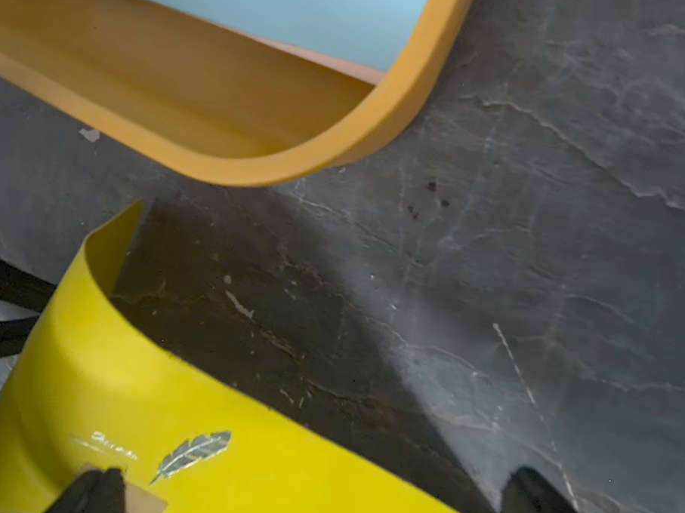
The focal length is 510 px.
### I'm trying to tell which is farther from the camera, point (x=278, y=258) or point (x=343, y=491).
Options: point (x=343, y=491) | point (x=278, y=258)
point (x=278, y=258)

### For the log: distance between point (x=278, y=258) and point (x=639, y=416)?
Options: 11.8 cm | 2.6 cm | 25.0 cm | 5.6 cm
11.8 cm

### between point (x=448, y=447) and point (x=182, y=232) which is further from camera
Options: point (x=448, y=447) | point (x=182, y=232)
point (x=182, y=232)

